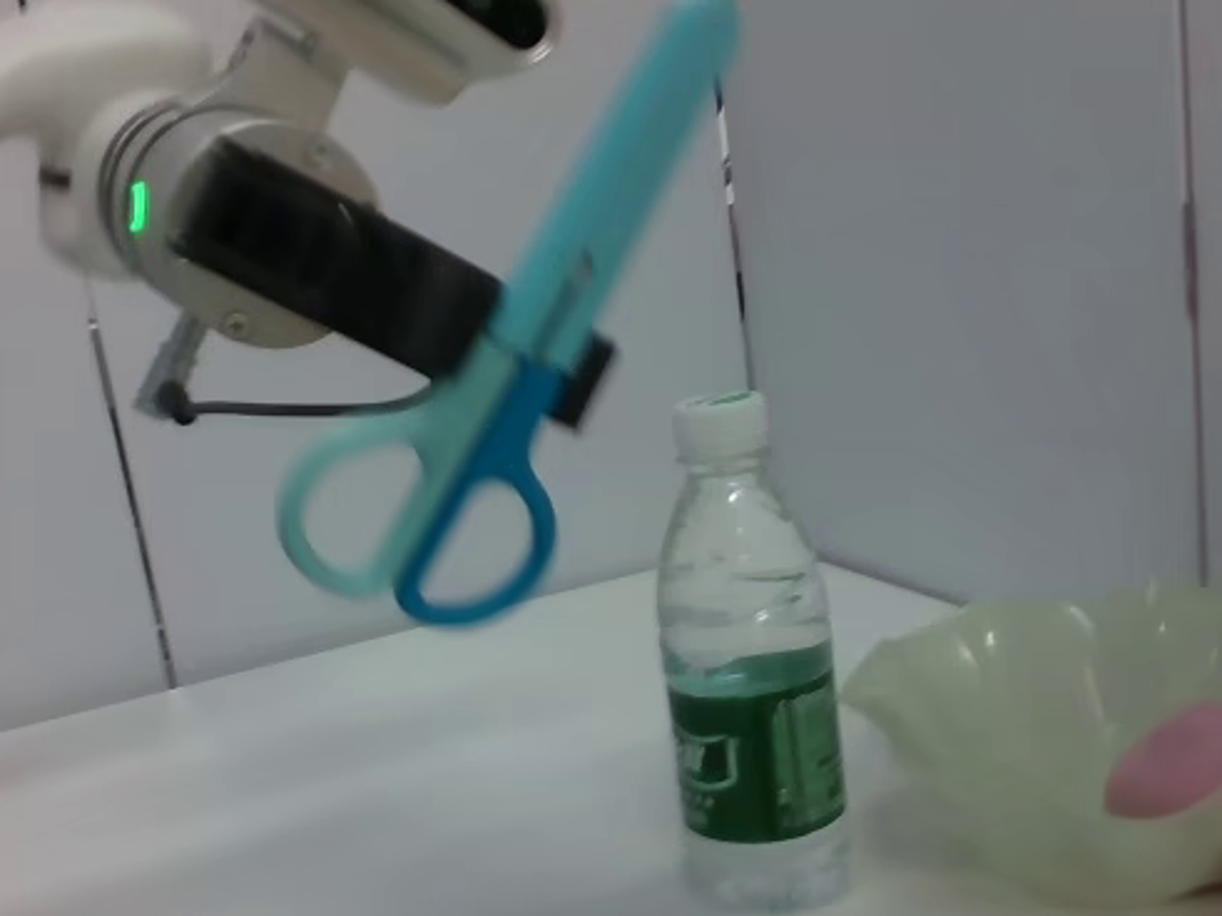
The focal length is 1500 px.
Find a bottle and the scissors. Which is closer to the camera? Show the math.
Bottle: pixel (745, 611), depth ≈ 50.2 cm
Scissors: pixel (474, 434), depth ≈ 39.3 cm
Compare the depths: 39.3 < 50.2
Answer: scissors
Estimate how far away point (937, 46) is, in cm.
76.1
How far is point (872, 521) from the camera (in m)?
0.92
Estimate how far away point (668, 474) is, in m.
1.01
